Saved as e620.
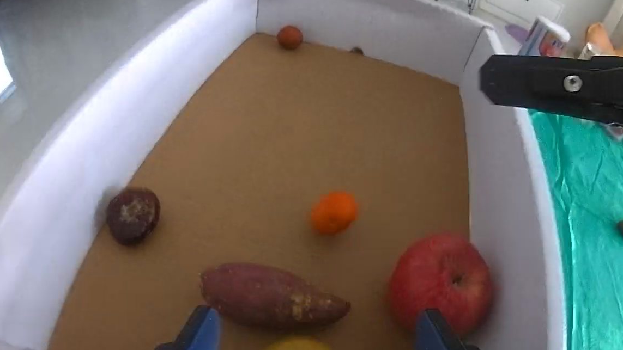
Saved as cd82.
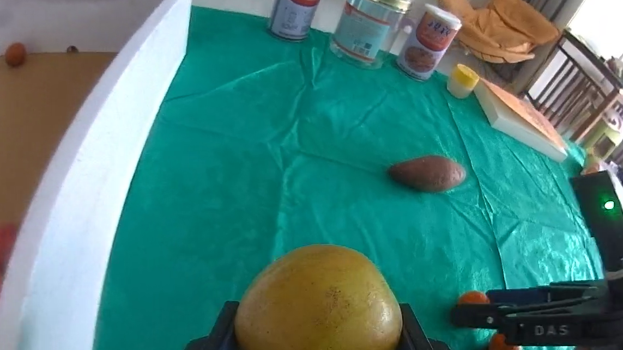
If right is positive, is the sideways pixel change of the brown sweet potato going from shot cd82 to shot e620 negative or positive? negative
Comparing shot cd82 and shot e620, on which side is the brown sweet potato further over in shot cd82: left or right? right
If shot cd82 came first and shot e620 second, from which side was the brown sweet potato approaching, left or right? right
